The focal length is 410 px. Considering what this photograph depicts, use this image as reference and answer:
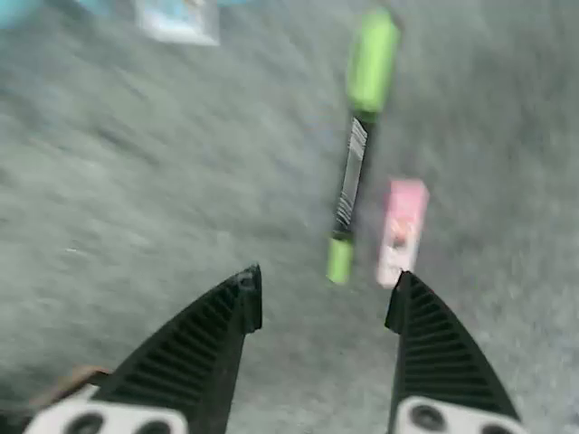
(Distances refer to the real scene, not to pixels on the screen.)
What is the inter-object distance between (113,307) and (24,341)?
0.200 ft

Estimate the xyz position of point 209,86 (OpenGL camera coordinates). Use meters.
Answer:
(-0.045, 0.065, -0.204)

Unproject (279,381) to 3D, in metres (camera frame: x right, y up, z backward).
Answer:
(-0.013, -0.105, -0.262)

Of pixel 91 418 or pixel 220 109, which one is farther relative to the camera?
pixel 220 109

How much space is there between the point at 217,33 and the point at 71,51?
7.0 centimetres

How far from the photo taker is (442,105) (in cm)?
20.9

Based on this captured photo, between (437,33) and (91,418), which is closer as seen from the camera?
(91,418)

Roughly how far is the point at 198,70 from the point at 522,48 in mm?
160

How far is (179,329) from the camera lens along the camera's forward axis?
0.099 m

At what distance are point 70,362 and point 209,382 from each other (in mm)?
214

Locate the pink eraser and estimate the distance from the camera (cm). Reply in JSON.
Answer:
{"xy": [400, 230], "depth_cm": 21.5}

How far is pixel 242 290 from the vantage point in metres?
0.117

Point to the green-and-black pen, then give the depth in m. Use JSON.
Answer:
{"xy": [351, 172], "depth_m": 0.219}

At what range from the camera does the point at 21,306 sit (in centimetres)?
23.9

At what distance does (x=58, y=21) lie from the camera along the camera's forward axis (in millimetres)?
191

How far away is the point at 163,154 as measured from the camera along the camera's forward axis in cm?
21.3

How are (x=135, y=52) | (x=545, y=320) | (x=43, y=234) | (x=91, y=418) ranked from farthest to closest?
(x=545, y=320) > (x=43, y=234) > (x=135, y=52) > (x=91, y=418)

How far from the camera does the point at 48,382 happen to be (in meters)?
0.258

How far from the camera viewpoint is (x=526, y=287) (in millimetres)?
247
